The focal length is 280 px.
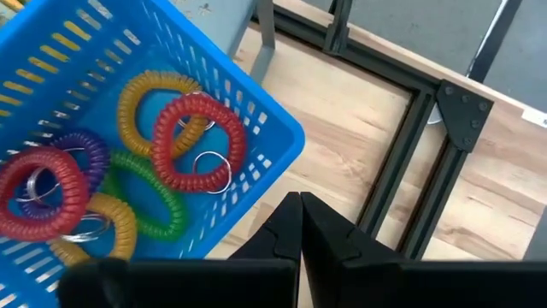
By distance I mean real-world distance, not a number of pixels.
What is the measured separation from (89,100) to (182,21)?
85 millimetres

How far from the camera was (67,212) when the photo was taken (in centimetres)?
12.7

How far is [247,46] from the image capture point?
32.1 centimetres

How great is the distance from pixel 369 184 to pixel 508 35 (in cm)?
133.7

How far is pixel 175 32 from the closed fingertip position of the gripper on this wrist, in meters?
0.088

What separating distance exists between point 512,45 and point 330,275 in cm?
156.4

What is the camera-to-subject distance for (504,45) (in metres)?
1.164

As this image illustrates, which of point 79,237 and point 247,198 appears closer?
point 247,198

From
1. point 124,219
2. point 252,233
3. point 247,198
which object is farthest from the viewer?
point 252,233

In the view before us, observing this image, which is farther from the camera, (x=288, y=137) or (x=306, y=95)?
(x=306, y=95)

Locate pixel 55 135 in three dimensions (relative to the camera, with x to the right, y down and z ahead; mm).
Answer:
(-123, -11, 154)

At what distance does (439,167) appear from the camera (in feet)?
1.023

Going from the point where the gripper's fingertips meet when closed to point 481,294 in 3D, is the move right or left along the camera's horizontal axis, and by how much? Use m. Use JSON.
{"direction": "right", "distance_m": 0.016}

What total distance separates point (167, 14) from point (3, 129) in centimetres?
10.0

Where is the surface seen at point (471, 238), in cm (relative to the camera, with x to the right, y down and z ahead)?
(22.8, 9.6, 31.7)

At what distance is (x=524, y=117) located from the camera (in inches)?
12.49

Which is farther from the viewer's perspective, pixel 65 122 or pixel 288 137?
pixel 65 122

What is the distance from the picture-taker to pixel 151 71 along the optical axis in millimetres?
158

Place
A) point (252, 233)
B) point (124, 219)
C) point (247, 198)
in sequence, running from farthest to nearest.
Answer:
point (252, 233) → point (124, 219) → point (247, 198)

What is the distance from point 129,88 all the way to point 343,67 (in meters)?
0.240

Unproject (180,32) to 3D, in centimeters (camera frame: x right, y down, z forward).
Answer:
(-3.9, -5.0, 11.4)

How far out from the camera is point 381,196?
30.7cm

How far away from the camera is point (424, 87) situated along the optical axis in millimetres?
305

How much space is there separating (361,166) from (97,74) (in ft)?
0.876

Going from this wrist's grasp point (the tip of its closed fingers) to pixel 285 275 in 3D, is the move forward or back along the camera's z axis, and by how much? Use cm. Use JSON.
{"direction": "back", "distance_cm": 7.5}

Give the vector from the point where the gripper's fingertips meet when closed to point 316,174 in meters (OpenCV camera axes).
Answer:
(0.038, 0.004, 0.209)

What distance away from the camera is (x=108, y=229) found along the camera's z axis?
0.158m
